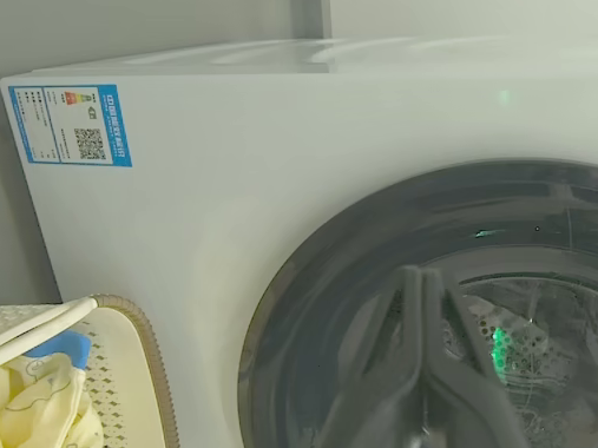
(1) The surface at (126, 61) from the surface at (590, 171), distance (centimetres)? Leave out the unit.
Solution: 37.9
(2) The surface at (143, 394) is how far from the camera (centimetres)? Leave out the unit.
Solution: 53.6
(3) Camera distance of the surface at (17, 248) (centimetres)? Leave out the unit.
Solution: 55.1
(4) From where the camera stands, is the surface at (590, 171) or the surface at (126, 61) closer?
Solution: surface at (590, 171)
